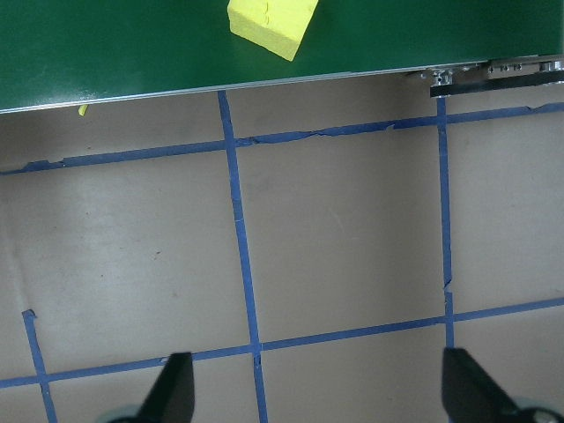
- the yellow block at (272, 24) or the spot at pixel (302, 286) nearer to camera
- The yellow block at (272, 24).
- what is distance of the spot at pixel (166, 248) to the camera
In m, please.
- Approximately 0.458 meters.
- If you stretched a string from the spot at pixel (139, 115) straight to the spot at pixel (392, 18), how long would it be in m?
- Approximately 0.270 meters.
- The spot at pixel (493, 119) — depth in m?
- Approximately 0.469 meters.
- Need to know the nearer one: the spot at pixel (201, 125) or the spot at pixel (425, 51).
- The spot at pixel (425, 51).
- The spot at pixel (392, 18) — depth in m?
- Approximately 0.372 meters.
